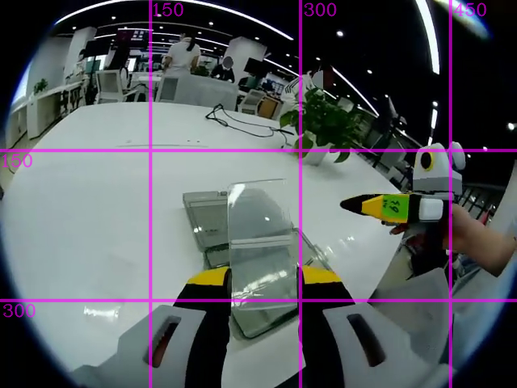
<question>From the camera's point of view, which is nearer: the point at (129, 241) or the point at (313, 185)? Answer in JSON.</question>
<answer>{"result": "point at (129, 241)"}</answer>
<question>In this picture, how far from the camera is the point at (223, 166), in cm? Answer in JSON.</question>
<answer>{"result_cm": 43.6}</answer>
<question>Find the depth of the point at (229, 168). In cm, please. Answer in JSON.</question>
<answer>{"result_cm": 43.7}</answer>
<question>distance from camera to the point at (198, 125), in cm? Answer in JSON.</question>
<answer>{"result_cm": 62.1}</answer>
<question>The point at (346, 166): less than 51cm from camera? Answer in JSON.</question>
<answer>{"result": false}</answer>
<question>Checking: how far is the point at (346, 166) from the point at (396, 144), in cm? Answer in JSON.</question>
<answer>{"result_cm": 521.6}</answer>
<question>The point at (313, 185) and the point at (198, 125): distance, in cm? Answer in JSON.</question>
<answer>{"result_cm": 50.1}</answer>
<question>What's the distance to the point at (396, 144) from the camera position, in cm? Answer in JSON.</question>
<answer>{"result_cm": 414.5}</answer>
